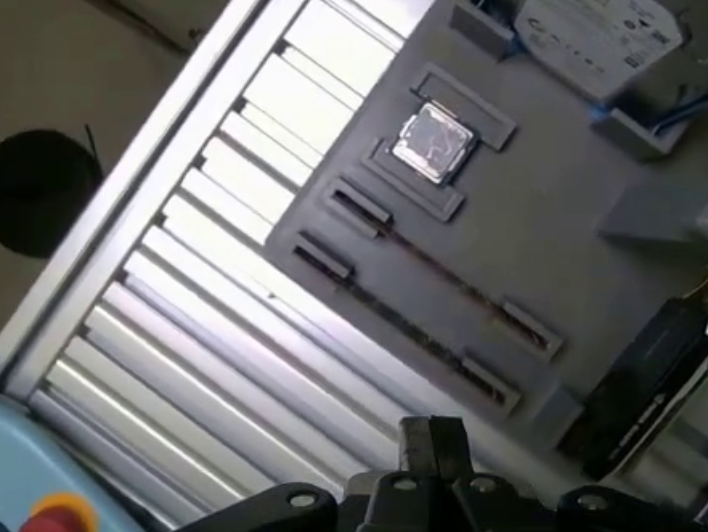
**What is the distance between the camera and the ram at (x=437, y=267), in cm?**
Roughly 34.6 cm

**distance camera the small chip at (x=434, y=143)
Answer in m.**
Roughly 0.330 m

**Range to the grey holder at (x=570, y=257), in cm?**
Roughly 34.0 cm

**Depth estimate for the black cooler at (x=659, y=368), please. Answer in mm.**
Roughly 277 mm

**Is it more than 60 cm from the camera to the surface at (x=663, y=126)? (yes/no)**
No

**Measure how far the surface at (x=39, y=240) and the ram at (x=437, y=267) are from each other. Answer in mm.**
Roughly 1097 mm

